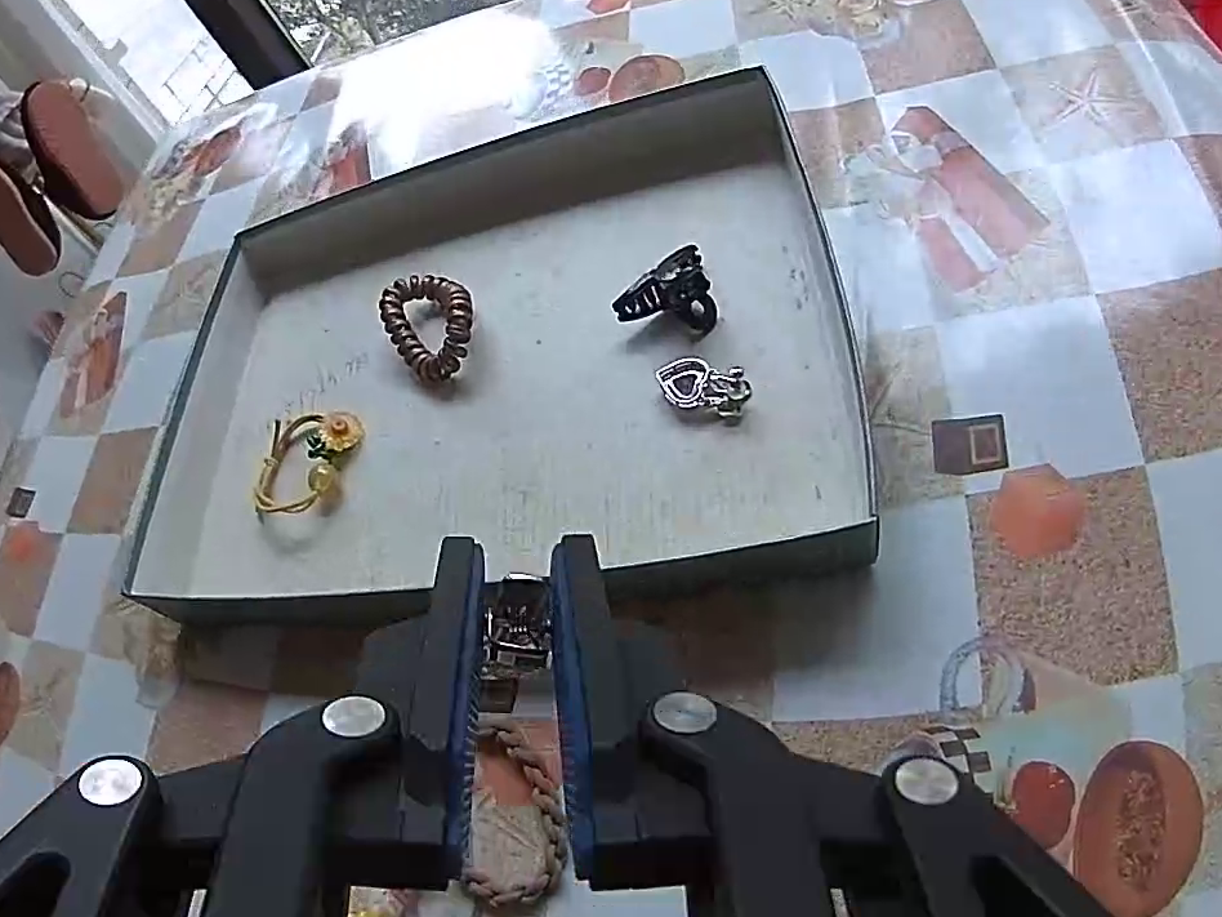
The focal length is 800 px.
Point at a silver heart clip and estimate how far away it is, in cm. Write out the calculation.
Location: (700, 387)
Edge pixels: (655, 378), (752, 397)
Span in the image = √((752 − 655)² + (397 − 378)²) = 99 px
Physical span ≈ 3.5 cm
Depth = focal length × physical span / span in the image = 800 × 3.5 / 99 = 28.3 cm
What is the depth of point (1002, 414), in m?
0.219
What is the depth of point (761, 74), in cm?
30.9
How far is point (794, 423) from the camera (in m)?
0.253
